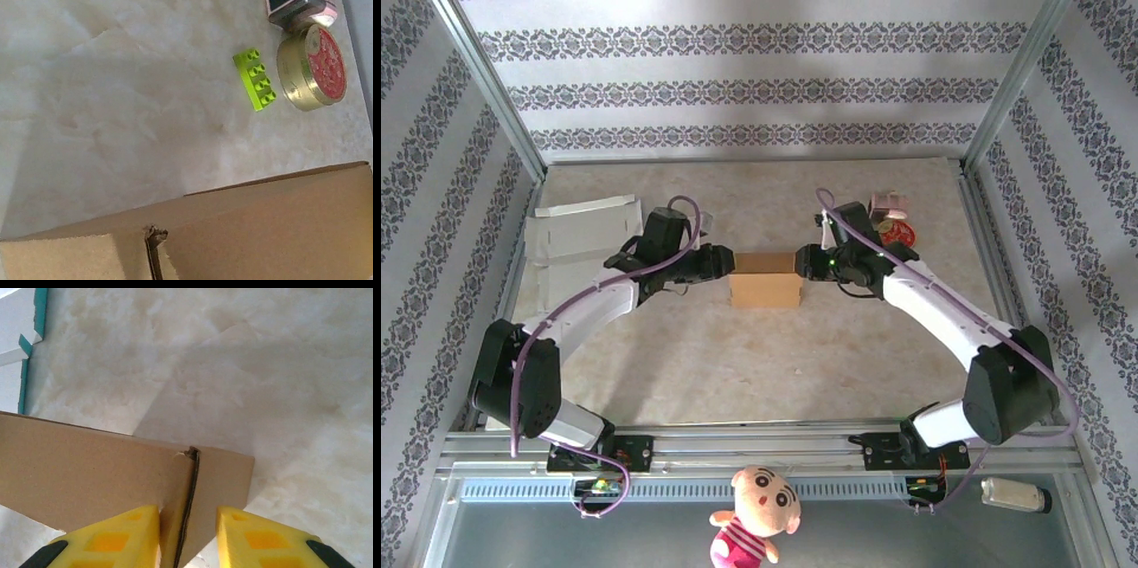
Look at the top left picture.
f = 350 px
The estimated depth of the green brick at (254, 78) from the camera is 0.38 m.
